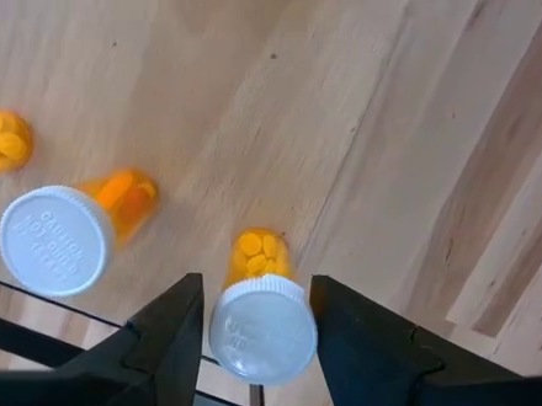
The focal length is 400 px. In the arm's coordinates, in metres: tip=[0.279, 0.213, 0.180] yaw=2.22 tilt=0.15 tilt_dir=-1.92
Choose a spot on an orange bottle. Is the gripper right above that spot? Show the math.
Orange bottle: at (261, 316)
Spot straight below the gripper: (264, 294)
Offset right in the image ≈ -0.001 m
Offset up in the image ≈ 0.004 m
Image right, in the arm's axes = (cos(yaw), sin(yaw)) = (cos(2.22), sin(2.22)) = (-0.605, 0.797)
Image up, in the arm's axes = (-sin(yaw), cos(yaw)) = (-0.797, -0.605)
Move = offset right × image right + offset up × image up = -0.001 × (-0.605, 0.797) + 0.004 × (-0.797, -0.605) = (-0.003, -0.003) m
Goal = tip + move = (0.279, 0.213) + (-0.003, -0.003) = (0.276, 0.210) m
Length of the move = √((-0.003)² + (-0.003)²) = 0.004 m
Lined up (within 0.02 m)? 0.004 < 0.02, so yes
